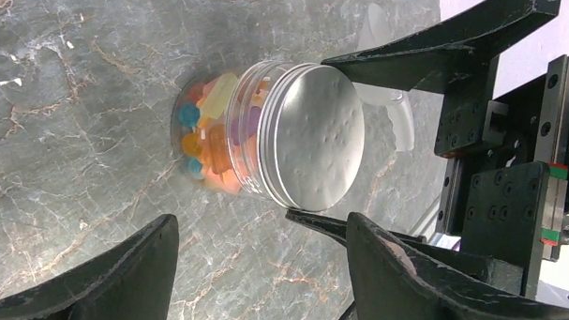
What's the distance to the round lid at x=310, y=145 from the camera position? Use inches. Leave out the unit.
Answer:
8.6
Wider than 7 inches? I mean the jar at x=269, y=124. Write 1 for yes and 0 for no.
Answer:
0
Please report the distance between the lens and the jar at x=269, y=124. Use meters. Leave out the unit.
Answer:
0.202
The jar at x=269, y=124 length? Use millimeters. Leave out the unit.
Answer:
117
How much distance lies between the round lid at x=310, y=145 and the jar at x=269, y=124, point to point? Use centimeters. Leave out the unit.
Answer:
2.9
